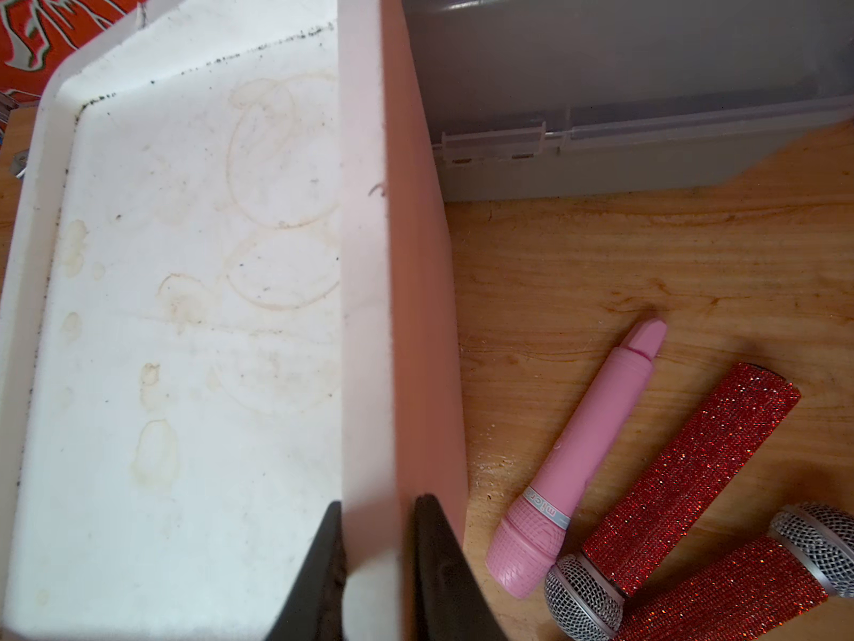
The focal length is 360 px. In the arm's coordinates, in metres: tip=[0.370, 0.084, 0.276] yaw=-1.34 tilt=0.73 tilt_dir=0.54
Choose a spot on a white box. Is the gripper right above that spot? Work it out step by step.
White box: pixel (190, 333)
Where the gripper would land: (387, 518)
Offset right in the image ≈ -0.082 m
Offset up in the image ≈ 0.051 m
Image right, in the arm's axes = (cos(yaw), sin(yaw)) = (cos(-1.34), sin(-1.34)) = (0.229, -0.973)
Image up, in the arm's axes = (-sin(yaw), cos(yaw)) = (0.973, 0.229)
Move = offset right * image right + offset up * image up = -0.082 * (0.229, -0.973) + 0.051 * (0.973, 0.229) = (0.031, 0.091) m
New position = tip + move = (0.370, 0.084) + (0.031, 0.091) = (0.401, 0.175) m
Distance to move = sqrt(0.031^2 + 0.091^2) = 0.096 m
Lined up (within 0.02 m)? 0.096 >= 0.02, so no
